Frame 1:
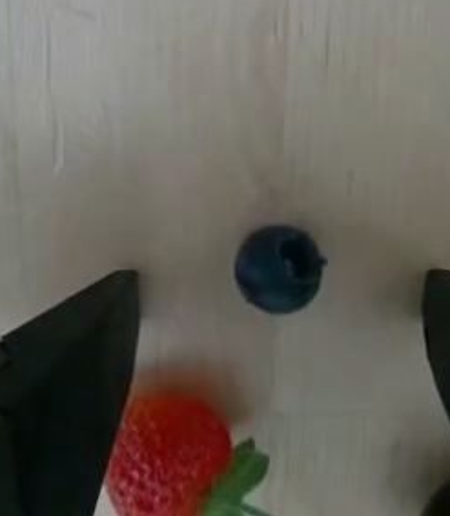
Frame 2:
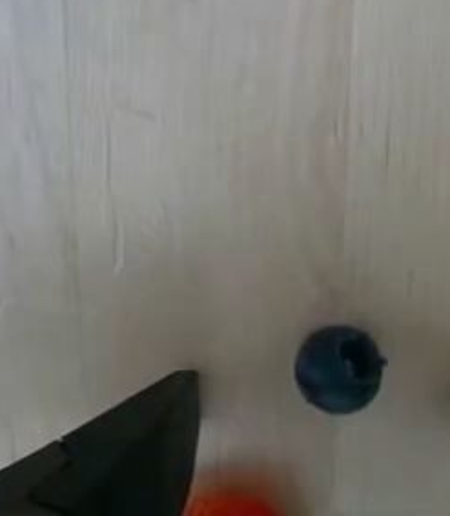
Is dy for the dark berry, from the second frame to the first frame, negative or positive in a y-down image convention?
Negative
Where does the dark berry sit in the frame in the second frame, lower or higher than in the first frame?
Lower
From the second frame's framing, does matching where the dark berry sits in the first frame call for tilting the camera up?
No
